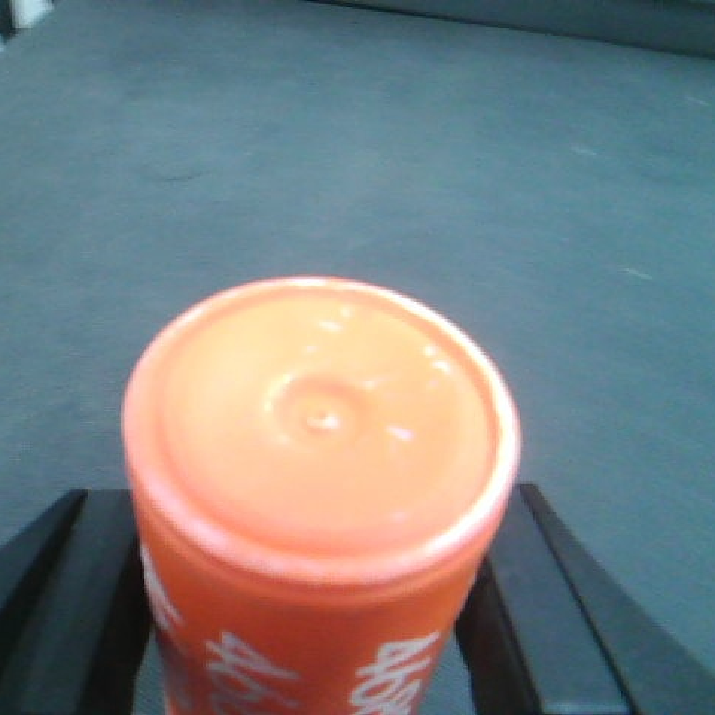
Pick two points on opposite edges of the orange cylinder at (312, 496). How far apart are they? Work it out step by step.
Actual span ≈ 4.1 cm
Opposite edges: (133, 496), (507, 496)
Span in pixels = 507 - 133 = 374 px
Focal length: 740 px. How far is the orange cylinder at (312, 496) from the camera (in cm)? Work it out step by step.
Distance from the camera = focal length × actual span / span in pixels = 740 × 4.1 / 374 = 8.1 cm
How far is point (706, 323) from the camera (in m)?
0.366
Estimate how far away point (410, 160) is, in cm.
45.6
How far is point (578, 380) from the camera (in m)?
0.336
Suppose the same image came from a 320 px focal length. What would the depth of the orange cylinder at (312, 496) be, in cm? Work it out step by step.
Distance from the camera = focal length × actual span / span in pixels = 320 × 4.1 / 374 = 3.5 cm
